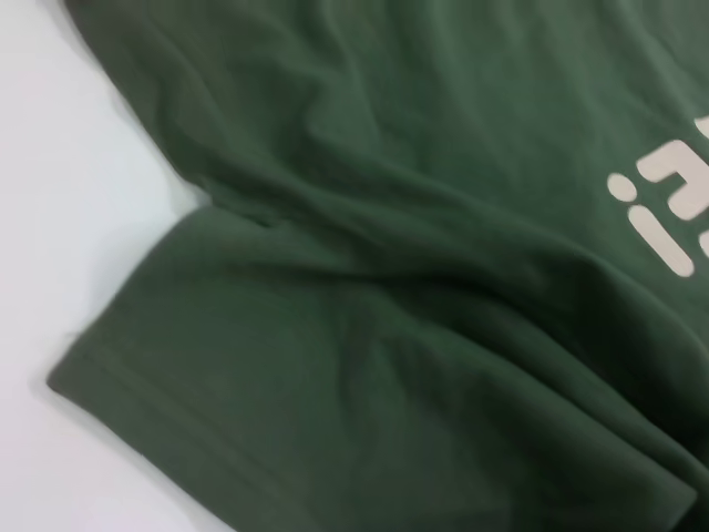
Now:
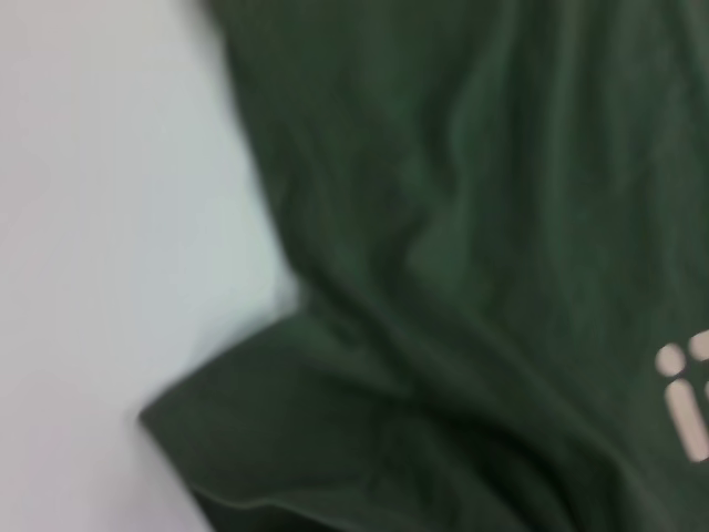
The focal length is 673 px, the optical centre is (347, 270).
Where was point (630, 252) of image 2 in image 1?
[547, 96]
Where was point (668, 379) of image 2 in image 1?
[626, 204]
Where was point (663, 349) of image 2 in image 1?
[609, 179]
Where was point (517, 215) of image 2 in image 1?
[420, 80]
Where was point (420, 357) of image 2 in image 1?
[351, 217]
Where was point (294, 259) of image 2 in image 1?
[185, 168]
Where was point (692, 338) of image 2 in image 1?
[637, 164]
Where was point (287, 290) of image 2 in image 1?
[186, 202]
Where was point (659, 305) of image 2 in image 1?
[592, 138]
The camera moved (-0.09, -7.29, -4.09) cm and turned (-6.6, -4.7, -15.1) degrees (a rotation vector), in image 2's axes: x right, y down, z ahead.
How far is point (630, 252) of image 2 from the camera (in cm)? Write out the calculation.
Same point in image 1: (547, 96)
Lens distortion: small
Without the rotation = (547, 96) rotated by (6.6, 4.7, 15.1) degrees = (668, 75)
Disparity in y = 75 - 252 = -177 px
Pixels from centre = 75 - 270 = -195 px
Depth = (focal length × move down - pixels from centre × move ahead) / disparity = (673 × (-7.29) - (-195) × (-4.09)) / (-177) = (-4906.17 - 797.55) / (-177) = -5703.72 / (-177) = 32.2 cm
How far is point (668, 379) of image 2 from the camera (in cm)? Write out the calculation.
Same point in image 1: (626, 204)
Lens distortion: small
Without the rotation = (626, 204) rotated by (6.6, 4.7, 15.1) degrees = (715, 208)
Disparity in y = 208 - 379 = -171 px
Pixels from centre = 208 - 270 = -62 px
Depth = (focal length × move down - pixels from centre × move ahead) / disparity = (673 × (-7.29) - (-62) × (-4.09)) / (-171) = (-4906.17 - 253.58) / (-171) = -5159.75 / (-171) = 30.2 cm
